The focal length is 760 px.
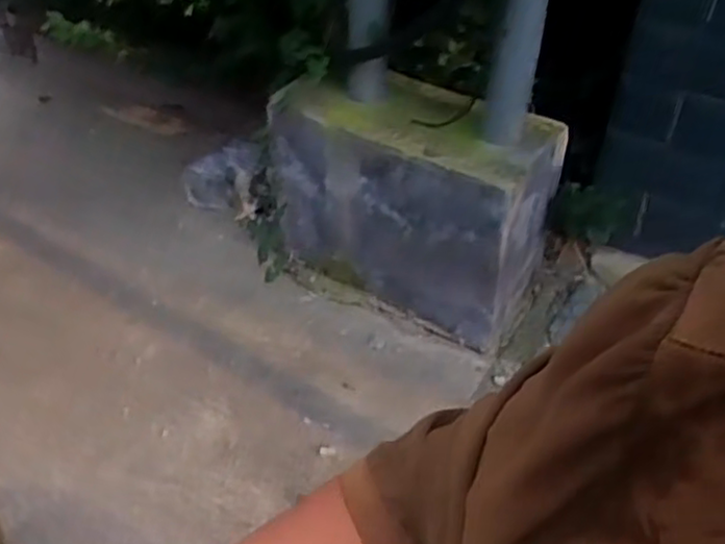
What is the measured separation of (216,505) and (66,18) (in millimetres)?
1205

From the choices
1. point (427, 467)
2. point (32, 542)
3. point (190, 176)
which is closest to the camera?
point (427, 467)

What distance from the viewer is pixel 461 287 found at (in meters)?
1.698

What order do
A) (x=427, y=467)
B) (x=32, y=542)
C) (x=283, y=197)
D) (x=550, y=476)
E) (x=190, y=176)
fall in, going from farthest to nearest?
(x=190, y=176) > (x=283, y=197) > (x=32, y=542) > (x=427, y=467) > (x=550, y=476)

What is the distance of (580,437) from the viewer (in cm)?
22.9

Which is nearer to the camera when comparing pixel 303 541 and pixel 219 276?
pixel 303 541

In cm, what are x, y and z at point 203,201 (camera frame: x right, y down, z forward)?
(-47.8, -21.1, 227.5)

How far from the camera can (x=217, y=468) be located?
159.4cm

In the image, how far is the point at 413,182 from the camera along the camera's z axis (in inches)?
62.18

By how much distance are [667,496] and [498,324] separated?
152.5 cm

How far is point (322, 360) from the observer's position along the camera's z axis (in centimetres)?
176.8

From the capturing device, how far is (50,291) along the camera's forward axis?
2068mm

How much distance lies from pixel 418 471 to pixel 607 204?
141.3 cm

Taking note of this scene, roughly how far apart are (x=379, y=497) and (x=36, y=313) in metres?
1.832

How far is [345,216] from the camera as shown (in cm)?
178.6

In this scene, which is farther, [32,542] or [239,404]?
[239,404]

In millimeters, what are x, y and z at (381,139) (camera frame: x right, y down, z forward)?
(41, -283, 1611)

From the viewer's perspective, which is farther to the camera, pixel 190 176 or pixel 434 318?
pixel 190 176

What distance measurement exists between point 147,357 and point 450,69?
3.365 ft

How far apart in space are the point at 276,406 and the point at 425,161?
63.1cm

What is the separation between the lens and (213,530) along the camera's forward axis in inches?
57.75

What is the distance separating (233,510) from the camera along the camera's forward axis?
1476 millimetres

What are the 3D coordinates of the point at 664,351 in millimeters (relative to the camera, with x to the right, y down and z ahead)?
(85, 23, 214)
